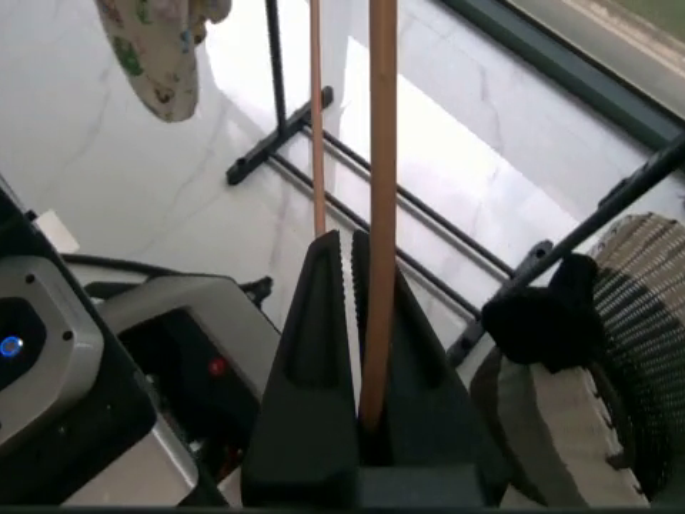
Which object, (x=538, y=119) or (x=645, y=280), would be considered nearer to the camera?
(x=645, y=280)

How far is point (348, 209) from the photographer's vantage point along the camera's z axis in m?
1.206

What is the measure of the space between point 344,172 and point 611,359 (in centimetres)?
74.7

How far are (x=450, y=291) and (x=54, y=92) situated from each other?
127.0 cm

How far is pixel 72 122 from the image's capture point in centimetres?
126.8

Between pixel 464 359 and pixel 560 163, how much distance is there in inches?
24.26

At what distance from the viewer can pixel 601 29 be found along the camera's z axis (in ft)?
4.273

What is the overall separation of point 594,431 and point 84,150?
4.345 ft

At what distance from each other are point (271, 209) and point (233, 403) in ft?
1.911

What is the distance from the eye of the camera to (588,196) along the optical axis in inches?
49.32

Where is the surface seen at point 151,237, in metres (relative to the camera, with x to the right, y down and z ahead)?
(-0.486, -0.049, 1.144)

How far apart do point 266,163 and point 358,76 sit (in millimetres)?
394

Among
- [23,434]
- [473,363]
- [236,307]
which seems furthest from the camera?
[473,363]

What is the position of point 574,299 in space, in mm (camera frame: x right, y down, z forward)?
(305, 56, 629)

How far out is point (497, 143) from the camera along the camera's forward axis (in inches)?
51.30

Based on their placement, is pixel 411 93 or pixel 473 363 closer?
pixel 473 363

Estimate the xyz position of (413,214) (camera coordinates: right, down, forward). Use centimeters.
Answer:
(18.3, -10.9, 121.7)

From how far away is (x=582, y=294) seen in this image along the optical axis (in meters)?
0.637

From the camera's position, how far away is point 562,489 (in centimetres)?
74.8

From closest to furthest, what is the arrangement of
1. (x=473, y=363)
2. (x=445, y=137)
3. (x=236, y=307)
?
(x=236, y=307), (x=473, y=363), (x=445, y=137)

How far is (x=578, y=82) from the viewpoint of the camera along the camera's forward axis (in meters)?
1.337

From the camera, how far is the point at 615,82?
1326 millimetres

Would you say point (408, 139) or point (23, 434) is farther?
point (408, 139)
